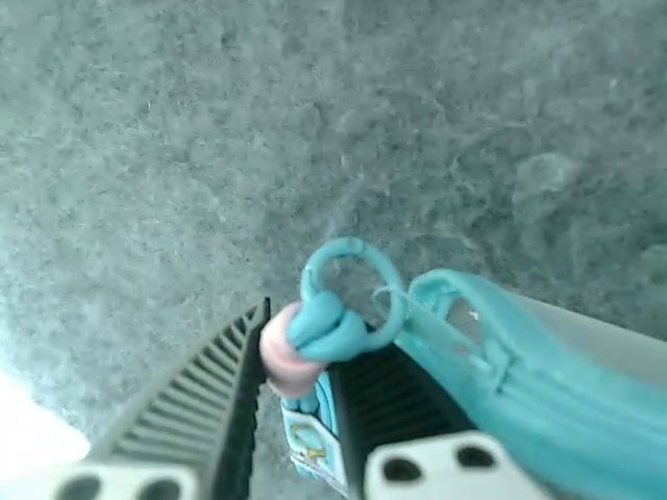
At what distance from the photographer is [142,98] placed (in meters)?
0.203

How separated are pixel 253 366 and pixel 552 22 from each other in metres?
0.186

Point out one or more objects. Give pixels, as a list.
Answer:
- pouch (521, 365)

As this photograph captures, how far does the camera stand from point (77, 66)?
0.676 feet

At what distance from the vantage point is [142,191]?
0.199 m

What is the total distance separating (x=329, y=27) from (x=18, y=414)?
207mm

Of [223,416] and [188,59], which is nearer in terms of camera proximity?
[223,416]

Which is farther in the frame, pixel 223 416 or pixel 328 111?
pixel 328 111

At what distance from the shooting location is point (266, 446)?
18.7cm

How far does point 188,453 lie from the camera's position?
78mm

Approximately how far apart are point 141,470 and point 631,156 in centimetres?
20.1

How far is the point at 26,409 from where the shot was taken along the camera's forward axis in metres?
0.193

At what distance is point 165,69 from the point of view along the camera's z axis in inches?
8.02

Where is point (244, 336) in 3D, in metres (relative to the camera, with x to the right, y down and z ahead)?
(-0.020, 0.019, 0.105)

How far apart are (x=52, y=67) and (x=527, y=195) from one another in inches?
8.26

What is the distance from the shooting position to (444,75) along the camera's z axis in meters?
0.195

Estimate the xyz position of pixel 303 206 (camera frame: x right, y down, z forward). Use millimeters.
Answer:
(-12, -19, 194)
